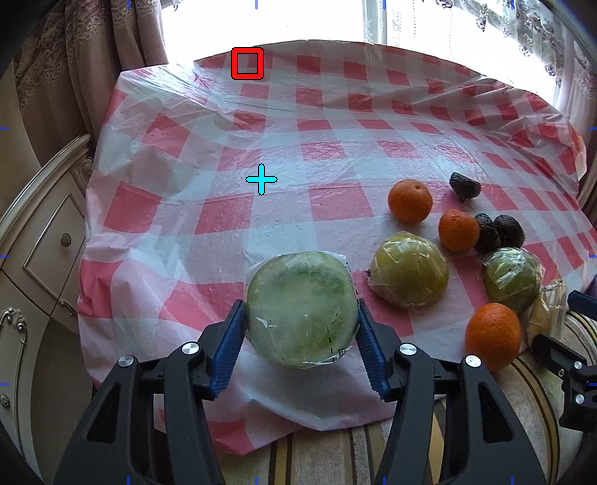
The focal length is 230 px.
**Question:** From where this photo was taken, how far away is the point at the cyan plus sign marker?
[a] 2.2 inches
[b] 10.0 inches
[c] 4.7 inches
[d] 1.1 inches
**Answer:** [b]

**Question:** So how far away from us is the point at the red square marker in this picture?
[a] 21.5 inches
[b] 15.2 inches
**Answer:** [b]

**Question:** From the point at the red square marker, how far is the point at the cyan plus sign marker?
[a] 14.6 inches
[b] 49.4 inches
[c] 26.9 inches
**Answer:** [a]

